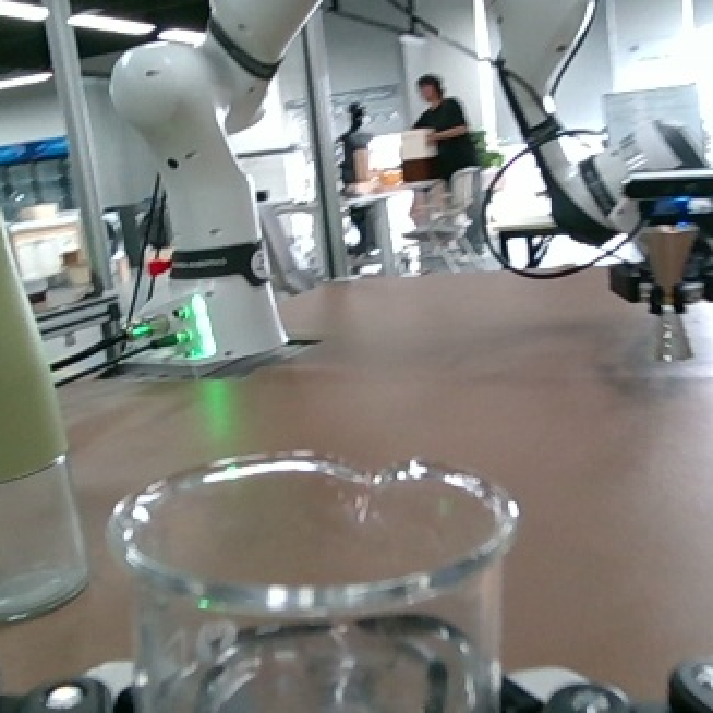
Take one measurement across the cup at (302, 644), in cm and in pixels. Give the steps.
Actual size ≈ 5.1 cm
Edges: (138, 644), (498, 644)
Size in pixels = 498 - 138 = 360 px
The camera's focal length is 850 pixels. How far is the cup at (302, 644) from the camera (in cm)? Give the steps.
Distance = focal length × actual size / size in pixels = 850 × 5.1 / 360 = 12.0 cm
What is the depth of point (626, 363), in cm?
88.7
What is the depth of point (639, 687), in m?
0.363
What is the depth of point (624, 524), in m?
0.518
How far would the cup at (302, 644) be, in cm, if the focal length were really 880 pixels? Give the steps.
Distance = focal length × actual size / size in pixels = 880 × 5.1 / 360 = 12.5 cm
